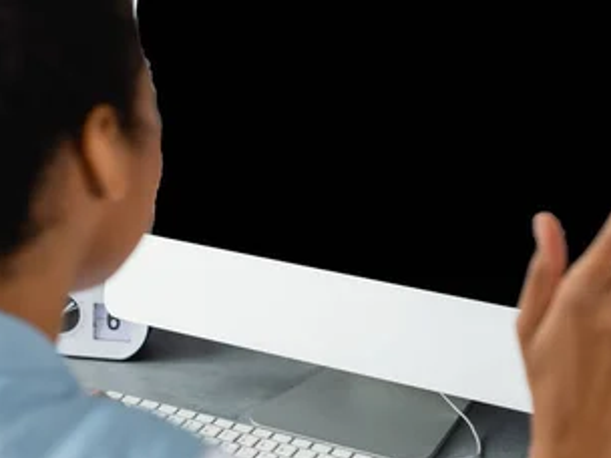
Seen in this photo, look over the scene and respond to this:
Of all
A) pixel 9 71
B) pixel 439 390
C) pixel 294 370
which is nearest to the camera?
pixel 9 71

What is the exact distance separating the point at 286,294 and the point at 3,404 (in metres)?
0.62

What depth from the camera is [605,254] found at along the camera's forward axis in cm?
67

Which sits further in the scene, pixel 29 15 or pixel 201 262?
pixel 201 262

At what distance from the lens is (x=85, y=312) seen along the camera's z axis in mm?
1456

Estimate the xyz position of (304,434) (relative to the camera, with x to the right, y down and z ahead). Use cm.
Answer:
(0, 18, 128)

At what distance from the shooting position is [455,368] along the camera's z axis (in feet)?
3.92

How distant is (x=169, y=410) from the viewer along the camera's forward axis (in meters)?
1.33

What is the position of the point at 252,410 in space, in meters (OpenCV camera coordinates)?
(-0.05, 0.17, 1.34)

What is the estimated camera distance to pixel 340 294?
1238mm

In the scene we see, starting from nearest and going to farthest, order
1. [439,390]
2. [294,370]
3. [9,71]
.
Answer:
[9,71], [439,390], [294,370]

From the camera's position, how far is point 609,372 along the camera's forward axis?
2.29ft

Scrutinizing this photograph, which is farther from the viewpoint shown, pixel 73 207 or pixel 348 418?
pixel 348 418

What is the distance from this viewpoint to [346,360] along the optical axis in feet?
4.08

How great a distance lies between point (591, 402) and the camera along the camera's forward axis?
71 cm

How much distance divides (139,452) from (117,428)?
0.05 feet

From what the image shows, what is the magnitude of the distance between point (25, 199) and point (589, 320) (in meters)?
0.27

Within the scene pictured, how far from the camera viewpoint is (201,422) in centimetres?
130

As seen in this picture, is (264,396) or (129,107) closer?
(129,107)

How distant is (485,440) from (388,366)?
0.44ft

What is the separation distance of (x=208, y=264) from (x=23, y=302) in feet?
1.89

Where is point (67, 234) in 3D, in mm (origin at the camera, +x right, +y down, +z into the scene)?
(-121, 3, 740)

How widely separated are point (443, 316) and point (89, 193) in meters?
0.52
